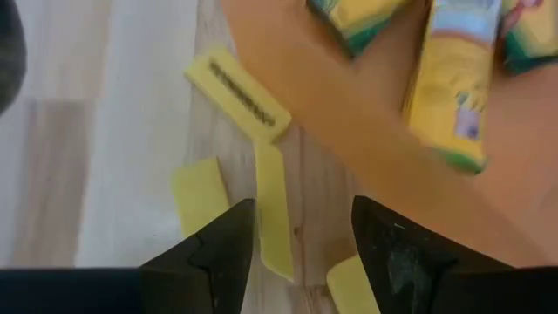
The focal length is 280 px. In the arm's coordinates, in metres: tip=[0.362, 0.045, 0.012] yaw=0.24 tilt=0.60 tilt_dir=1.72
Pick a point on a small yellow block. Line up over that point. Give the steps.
Small yellow block: at (274, 227)
Where the gripper would land: (299, 213)
Error right in the picture ≈ -0.012 m
Error up in the picture ≈ -0.006 m
Picture right, in the arm's axes = (cos(yaw), sin(yaw)) = (cos(0.24), sin(0.24)) = (0.971, 0.238)
Picture up, in the arm's axes = (-sin(yaw), cos(yaw)) = (-0.238, 0.971)
Move = error right × picture right + error up × picture up = -0.012 × (0.971, 0.238) + (-0.006) × (-0.238, 0.971) = (-0.010, -0.009) m
Target = tip + move = (0.362, 0.045) + (-0.010, -0.009) = (0.352, 0.036) m
Distance to move = √((-0.010)² + (-0.009)²) = 0.013 m
Lined up already (within 0.02 m)? 0.013 < 0.02, so yes
